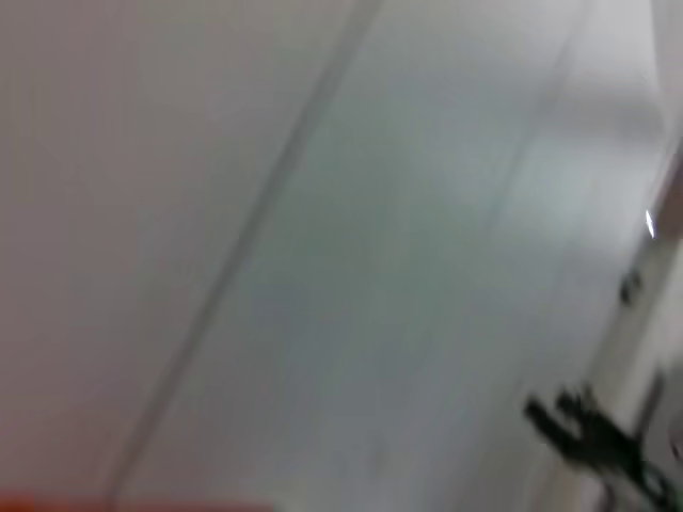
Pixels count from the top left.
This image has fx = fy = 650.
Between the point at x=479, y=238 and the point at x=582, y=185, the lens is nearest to the point at x=479, y=238.
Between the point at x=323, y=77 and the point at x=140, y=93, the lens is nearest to the point at x=140, y=93.
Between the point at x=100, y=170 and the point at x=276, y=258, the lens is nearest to the point at x=100, y=170.
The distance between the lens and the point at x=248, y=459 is 39.8 centimeters.
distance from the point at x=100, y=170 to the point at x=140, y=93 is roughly 3.8 centimeters
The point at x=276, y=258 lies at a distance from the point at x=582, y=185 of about 41.4 centimeters.
